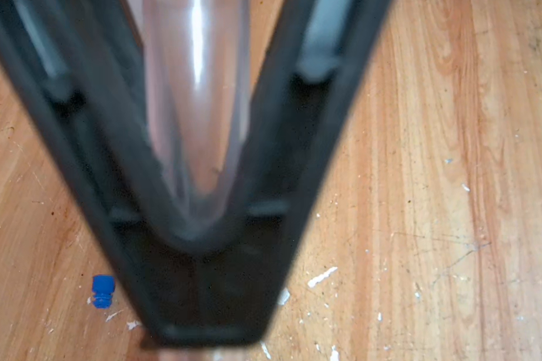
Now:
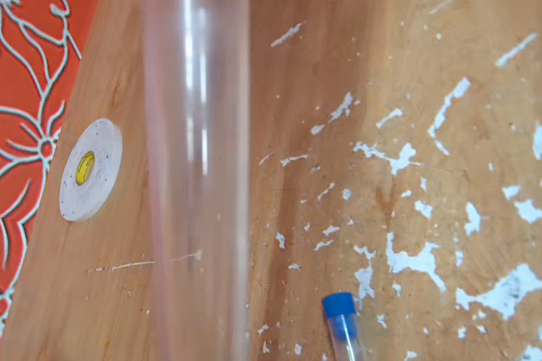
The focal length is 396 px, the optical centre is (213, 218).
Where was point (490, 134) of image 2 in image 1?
[301, 347]
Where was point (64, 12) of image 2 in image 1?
out of view
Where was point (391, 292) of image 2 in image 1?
out of view
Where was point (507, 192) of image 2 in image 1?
out of view
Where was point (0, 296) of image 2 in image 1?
out of view
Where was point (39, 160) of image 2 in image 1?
out of view
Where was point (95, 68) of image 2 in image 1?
out of view
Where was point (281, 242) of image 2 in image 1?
out of view
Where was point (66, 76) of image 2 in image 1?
out of view
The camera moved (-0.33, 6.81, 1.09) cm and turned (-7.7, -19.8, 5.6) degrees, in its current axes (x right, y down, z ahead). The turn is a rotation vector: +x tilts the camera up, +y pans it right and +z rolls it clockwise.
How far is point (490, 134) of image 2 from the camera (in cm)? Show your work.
Same point in image 1: (301, 347)
Lens distortion: small, but non-square pixels can throw off triangulation
Depth ≈ 18.7 cm
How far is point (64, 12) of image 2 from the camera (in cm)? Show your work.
Same point in image 1: out of view, so can't triangulate
Depth ≈ 66.0 cm
